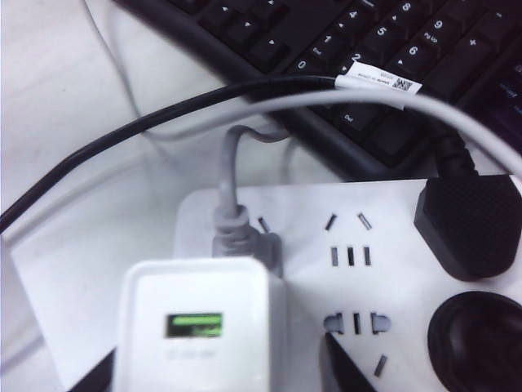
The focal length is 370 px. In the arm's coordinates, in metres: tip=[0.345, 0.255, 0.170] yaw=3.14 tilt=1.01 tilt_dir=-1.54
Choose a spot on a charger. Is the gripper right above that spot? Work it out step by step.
Charger: pixel (200, 327)
Where the gripper would land: (231, 339)
Gap right in the image ≈ -0.004 m
Gap up in the image ≈ 0.000 m
Image right, in the arm's axes = (cos(yaw), sin(yaw)) = (cos(3.14), sin(3.14)) = (-1.000, 0.002)
Image up, in the arm's axes = (-sin(yaw), cos(yaw)) = (-0.002, -1.000)
Move = gap right × image right + gap up × image up = -0.004 × (-1.000, 0.002) + 0.000 × (-0.002, -1.000) = (0.004, 0.000) m
Target = tip + move = (0.345, 0.255) + (0.004, 0.000) = (0.349, 0.255) m
Length of the move = √(0.004² + 0.000²) = 0.004 m
Lined up (within 0.02 m)? 0.004 < 0.02, so yes
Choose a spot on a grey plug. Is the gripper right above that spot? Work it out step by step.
Grey plug: pixel (241, 233)
Where the gripper would land: (231, 339)
Gap right in the image ≈ 0.000 m
Gap up in the image ≈ 0.032 m
Image right, in the arm's axes = (cos(yaw), sin(yaw)) = (cos(3.14), sin(3.14)) = (-1.000, 0.002)
Image up, in the arm's axes = (-sin(yaw), cos(yaw)) = (-0.002, -1.000)
Move = gap right × image right + gap up × image up = 0.000 × (-1.000, 0.002) + 0.032 × (-0.002, -1.000) = (0.000, -0.032) m
Target = tip + move = (0.345, 0.255) + (0.000, -0.032) = (0.345, 0.223) m
Length of the move = √(0.000² + (-0.032)²) = 0.032 m
Lined up (within 0.02 m)? 0.032 ≥ 0.02, so no
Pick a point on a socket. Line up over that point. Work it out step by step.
Socket: pixel (351, 220)
Where the gripper would land: (231, 339)
Gap right in the image ≈ 0.041 m
Gap up in the image ≈ 0.050 m
Image right, in the arm's axes = (cos(yaw), sin(yaw)) = (cos(3.14), sin(3.14)) = (-1.000, 0.002)
Image up, in the arm's axes = (-sin(yaw), cos(yaw)) = (-0.002, -1.000)
Move = gap right × image right + gap up × image up = 0.041 × (-1.000, 0.002) + 0.050 × (-0.002, -1.000) = (-0.041, -0.050) m
Target = tip + move = (0.345, 0.255) + (-0.041, -0.050) = (0.304, 0.205) m
Length of the move = √((-0.041)² + (-0.050)²) = 0.065 m
Lined up before the move (within 0.02 m)? 0.065 ≥ 0.02, so no
